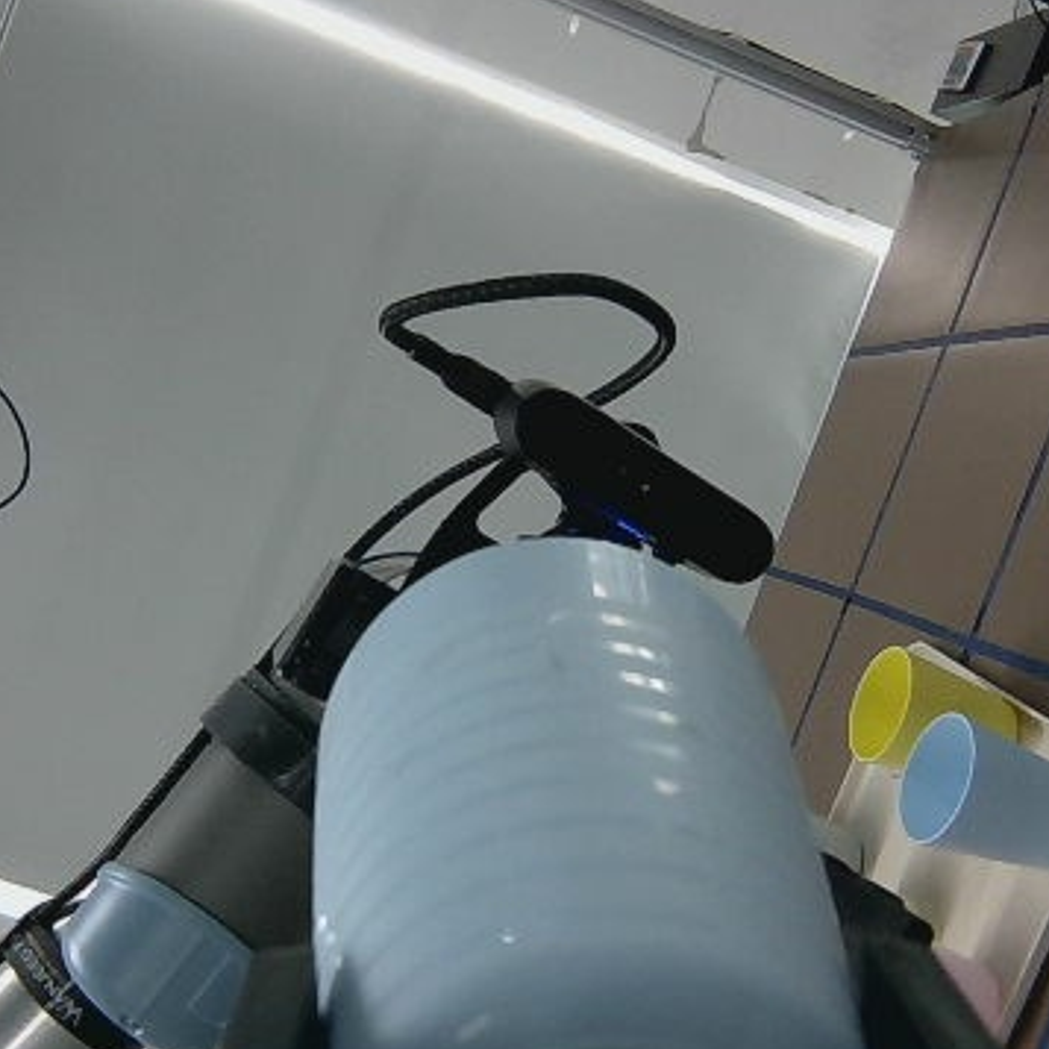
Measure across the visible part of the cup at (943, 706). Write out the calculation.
Physical size ~ 9.7 cm
Endpoints: (853, 706), (1012, 706)
Size in the image = 1012 - 853 = 159 px
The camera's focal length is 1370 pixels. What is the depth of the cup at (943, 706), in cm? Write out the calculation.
Depth = focal length * physical size / size in the image = 1370 * 9.7 / 159 = 83.6 cm
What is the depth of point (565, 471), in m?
0.379
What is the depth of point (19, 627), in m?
2.272
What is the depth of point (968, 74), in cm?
137.0
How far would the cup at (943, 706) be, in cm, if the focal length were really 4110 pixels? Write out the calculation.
Depth = focal length * physical size / size in the image = 4110 * 9.7 / 159 = 250.7 cm
